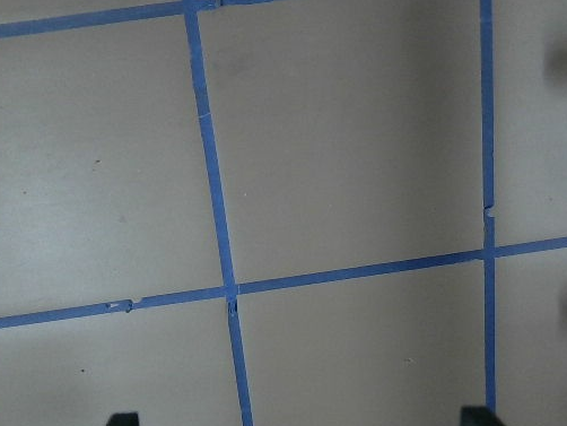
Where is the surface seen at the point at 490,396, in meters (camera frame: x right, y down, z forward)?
(0.205, 0.181, 0.523)

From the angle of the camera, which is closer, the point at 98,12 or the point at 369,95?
the point at 98,12

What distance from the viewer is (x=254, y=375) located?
1.616 ft

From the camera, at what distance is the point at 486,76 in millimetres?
454

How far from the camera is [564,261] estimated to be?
499mm

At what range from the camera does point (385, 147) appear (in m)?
0.459

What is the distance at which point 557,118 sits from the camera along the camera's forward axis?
18.46 inches

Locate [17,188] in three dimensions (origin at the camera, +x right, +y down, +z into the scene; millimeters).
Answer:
(-224, -21, 433)

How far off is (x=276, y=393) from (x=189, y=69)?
30.7cm

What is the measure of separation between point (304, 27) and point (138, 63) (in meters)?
0.137

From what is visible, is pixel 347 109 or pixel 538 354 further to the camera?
pixel 538 354

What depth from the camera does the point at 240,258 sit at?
0.466 metres

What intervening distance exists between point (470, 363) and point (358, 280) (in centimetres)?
14.3

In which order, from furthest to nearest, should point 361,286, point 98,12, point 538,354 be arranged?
point 538,354
point 361,286
point 98,12

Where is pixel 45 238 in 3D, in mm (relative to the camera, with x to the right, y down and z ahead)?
(-205, 22, 444)

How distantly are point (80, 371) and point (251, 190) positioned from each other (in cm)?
23.1

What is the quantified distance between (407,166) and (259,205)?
13.3 centimetres

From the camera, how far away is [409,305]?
493 mm

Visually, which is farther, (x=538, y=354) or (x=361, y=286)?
(x=538, y=354)

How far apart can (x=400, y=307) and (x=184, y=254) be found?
0.205m

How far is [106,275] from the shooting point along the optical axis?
1.499ft

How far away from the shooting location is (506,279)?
0.497 meters

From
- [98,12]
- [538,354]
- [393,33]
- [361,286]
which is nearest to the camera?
[98,12]
